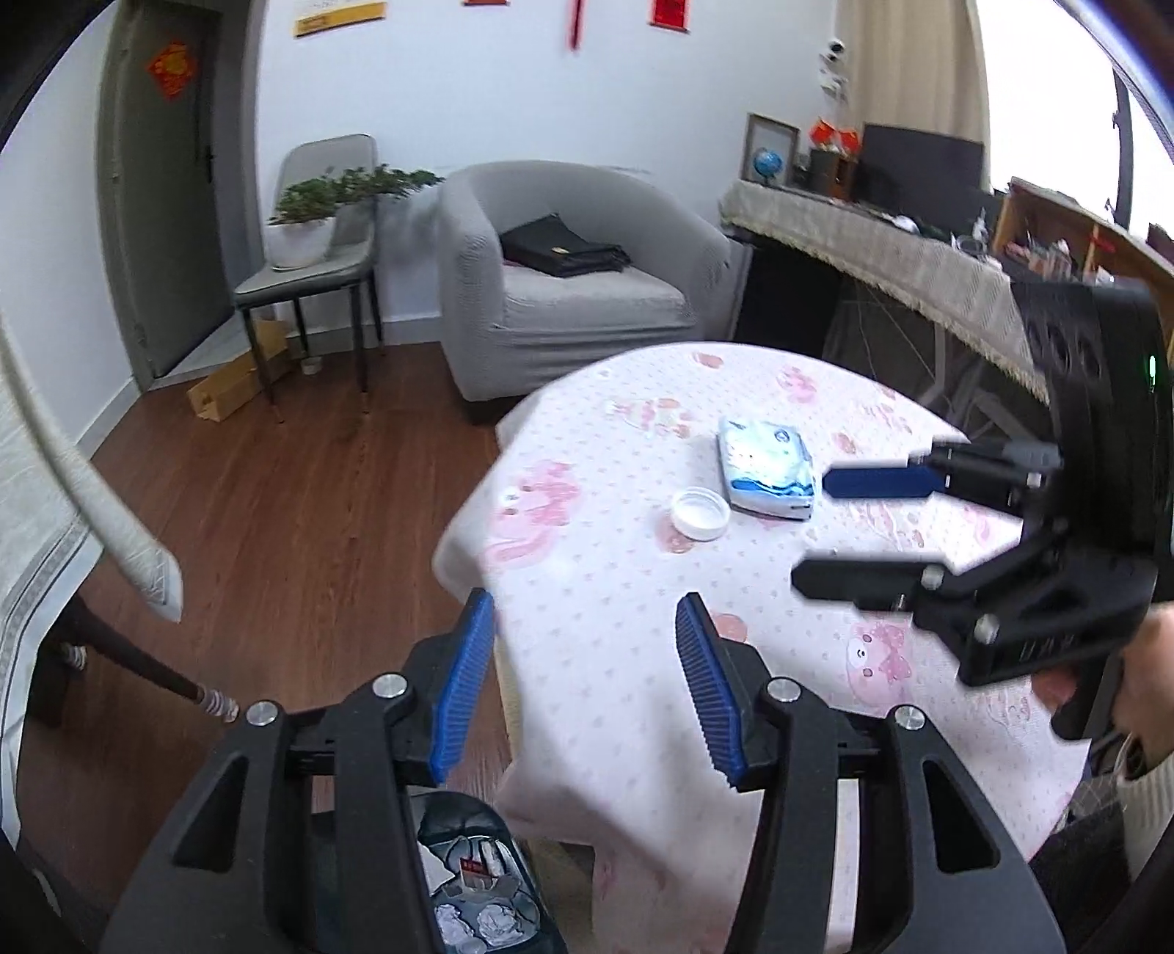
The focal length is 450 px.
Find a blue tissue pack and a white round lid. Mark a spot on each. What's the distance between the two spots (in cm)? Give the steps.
Blue tissue pack: at (765, 467), depth ≈ 25.0 cm
White round lid: at (699, 512), depth ≈ 23.3 cm
Difference across the image ≈ 5.2 cm
Depth difference = 25.0 - 23.3 = 1.7 cm
Distance = √(difference across the image² + depth difference²) = √(5.2² + 1.7²) = 5.5 cm
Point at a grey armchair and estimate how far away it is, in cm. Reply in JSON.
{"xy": [566, 287], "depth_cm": 99.9}
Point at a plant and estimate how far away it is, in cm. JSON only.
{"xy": [316, 243], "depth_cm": 94.8}
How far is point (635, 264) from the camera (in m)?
1.216
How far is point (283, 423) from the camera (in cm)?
113.7
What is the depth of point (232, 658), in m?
0.597
